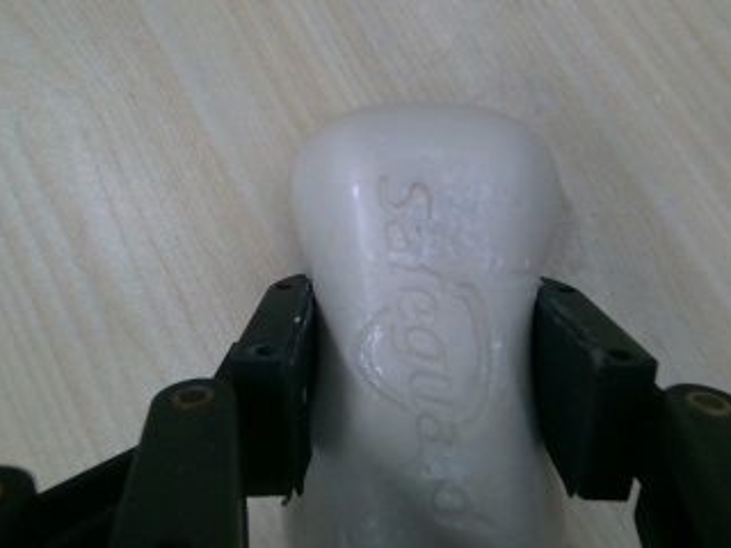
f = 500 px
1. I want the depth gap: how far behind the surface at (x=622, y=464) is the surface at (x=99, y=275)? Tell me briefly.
By about 0.047 meters.
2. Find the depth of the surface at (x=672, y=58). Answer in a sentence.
The camera is 0.117 meters from the surface at (x=672, y=58).
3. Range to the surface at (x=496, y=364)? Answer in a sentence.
It's roughly 0.073 meters from the lens.
